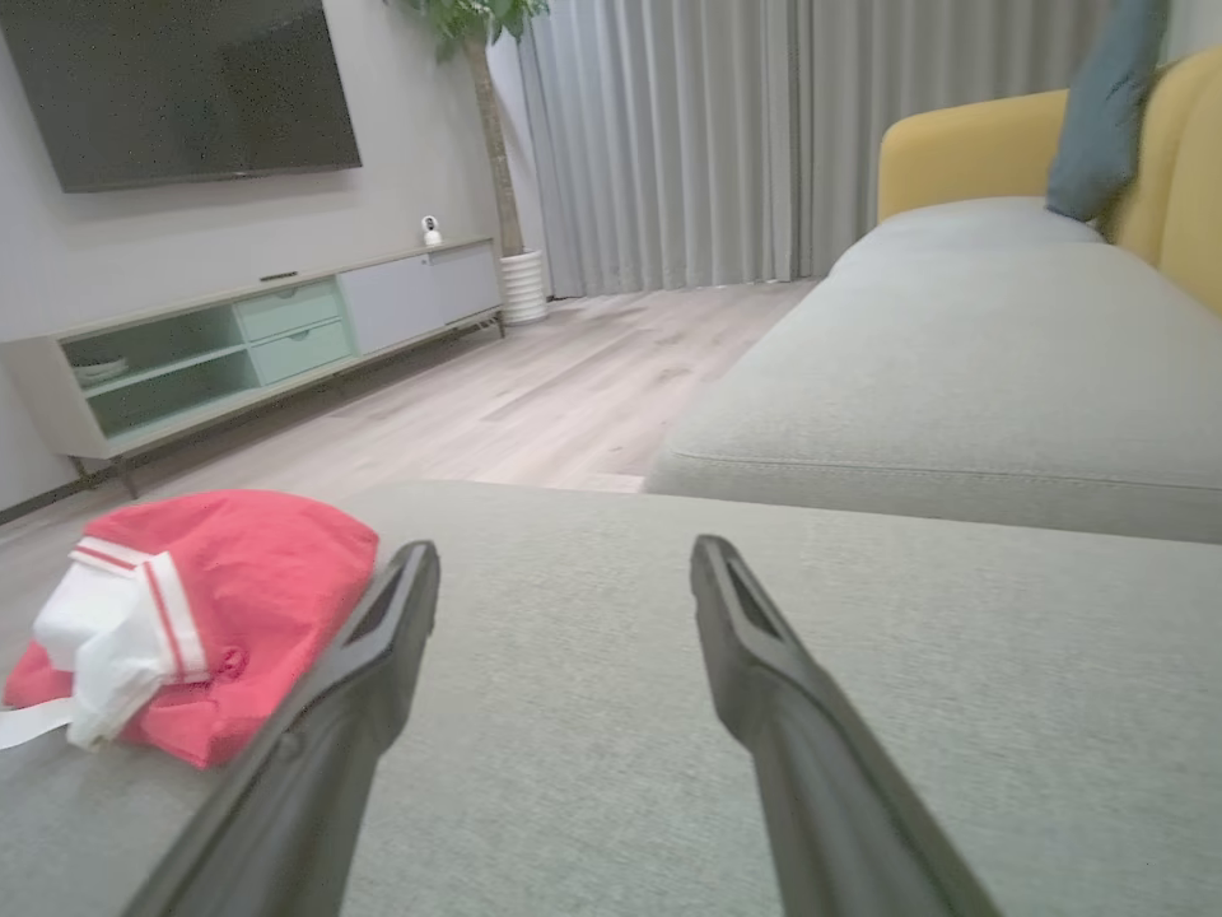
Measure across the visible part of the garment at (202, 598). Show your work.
Real size ≈ 14.0 cm
Edge pixels: (126, 740), (260, 492)
Apparent size = sqrt((260 - 126)^2 + (740 - 492)^2) = 282 px
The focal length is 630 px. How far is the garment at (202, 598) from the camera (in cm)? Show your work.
Depth = focal length * real size / apparent size = 630 * 14.0 / 282 = 31.3 cm
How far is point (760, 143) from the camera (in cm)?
319.5
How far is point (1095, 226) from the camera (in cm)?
143.4
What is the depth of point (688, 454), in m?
0.61
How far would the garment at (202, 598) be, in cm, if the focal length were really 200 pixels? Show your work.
Depth = focal length * real size / apparent size = 200 * 14.0 / 282 = 9.9 cm
